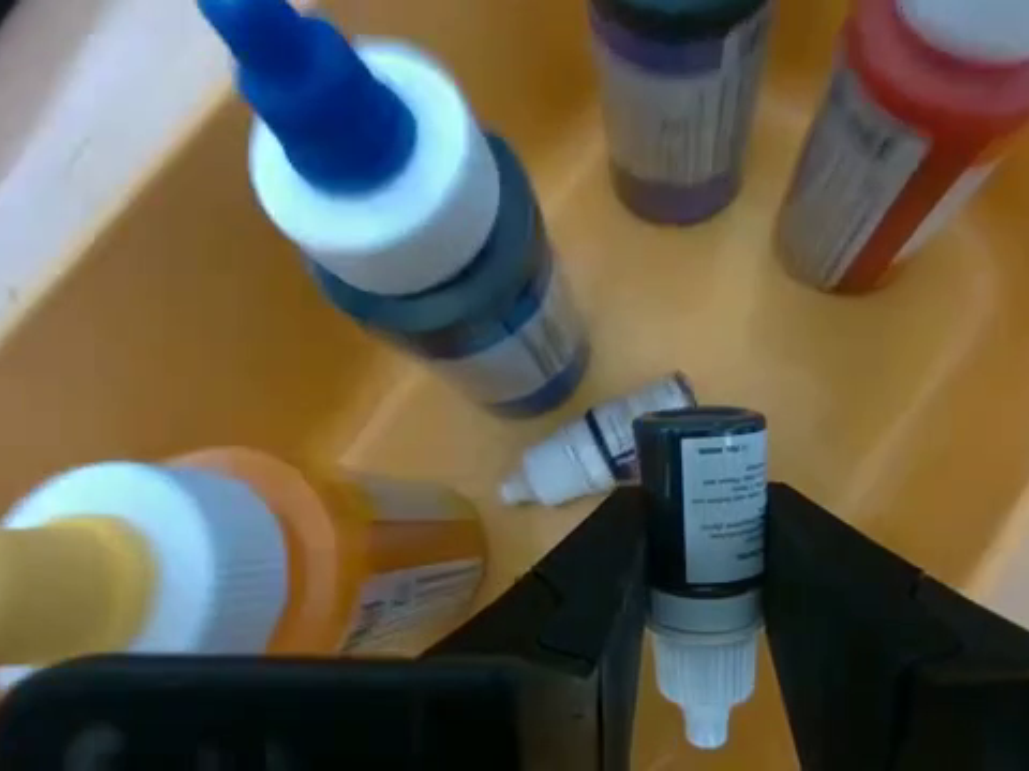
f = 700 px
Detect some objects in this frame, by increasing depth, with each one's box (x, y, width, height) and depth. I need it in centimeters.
blue paint bottle: [199, 0, 391, 415], 8.2 cm
purple paint bottle: [590, 0, 180, 225], 12.2 cm
small white dropper bottle: [499, 373, 198, 132], 15.0 cm

